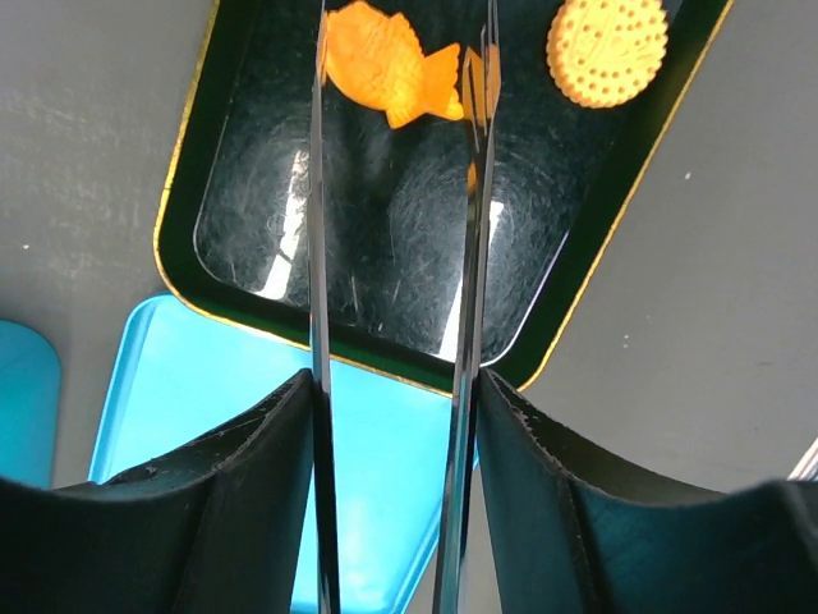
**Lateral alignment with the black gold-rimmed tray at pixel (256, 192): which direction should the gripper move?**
left

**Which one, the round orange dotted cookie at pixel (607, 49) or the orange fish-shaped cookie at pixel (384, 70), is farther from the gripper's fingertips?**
the round orange dotted cookie

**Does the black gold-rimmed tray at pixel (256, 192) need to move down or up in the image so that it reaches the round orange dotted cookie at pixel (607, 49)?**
up

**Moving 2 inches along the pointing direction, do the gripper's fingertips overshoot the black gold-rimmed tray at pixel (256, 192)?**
no

